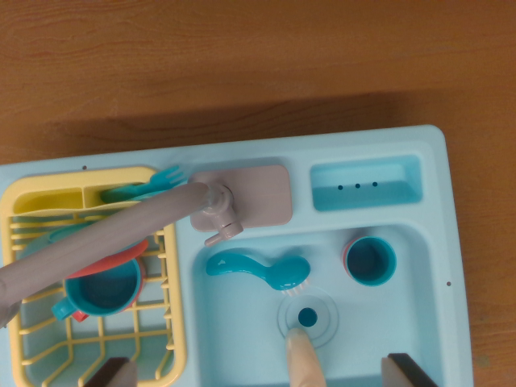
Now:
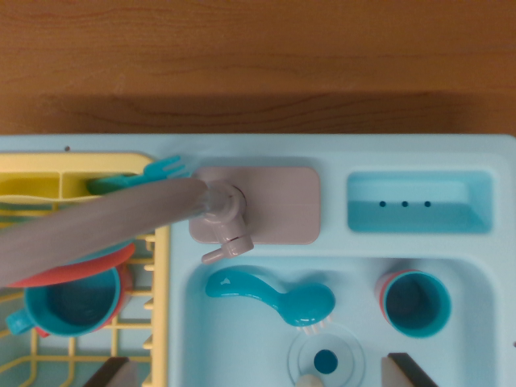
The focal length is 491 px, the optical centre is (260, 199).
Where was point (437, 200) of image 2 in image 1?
[382, 180]
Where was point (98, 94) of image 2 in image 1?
[96, 118]
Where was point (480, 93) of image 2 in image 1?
[411, 89]
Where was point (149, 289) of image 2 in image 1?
[159, 275]
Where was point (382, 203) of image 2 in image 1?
[340, 187]
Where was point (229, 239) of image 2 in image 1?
[224, 226]
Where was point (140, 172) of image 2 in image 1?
[147, 181]
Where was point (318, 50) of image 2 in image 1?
[277, 65]
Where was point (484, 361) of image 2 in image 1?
[427, 300]
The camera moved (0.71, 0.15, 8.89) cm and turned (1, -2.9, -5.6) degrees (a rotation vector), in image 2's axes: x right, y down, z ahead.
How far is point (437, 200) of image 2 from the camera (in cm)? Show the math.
In image 1: (382, 180)
Lens distortion: small
Corrected for the turn = (382, 180) rotated by (-1, 2.9, 5.6) degrees = (410, 202)
Parallax in x = 410 - 437 = -27 px
Pixels from centre = 410 - 260 = 150 px
Depth = (focal length · move right - pixels from centre · move ahead) / parallax = (491 · 0.71 - 150 · 8.89) / (-27) = (348.61 - 1333.5) / (-27) = -984.89 / (-27) = 36.5 cm
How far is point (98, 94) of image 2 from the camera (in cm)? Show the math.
In image 1: (96, 118)
Lens distortion: small
Corrected for the turn = (96, 118) rotated by (-1, 2.9, 5.6) degrees = (132, 114)
Parallax in x = 132 - 98 = 34 px
Pixels from centre = 132 - 260 = -128 px
Depth = (focal length · move right - pixels from centre · move ahead) / parallax = (491 · 0.71 - (-128) · 8.89) / 34 = (348.61 - (-1137.92)) / 34 = 1486.53 / 34 = 43.7 cm
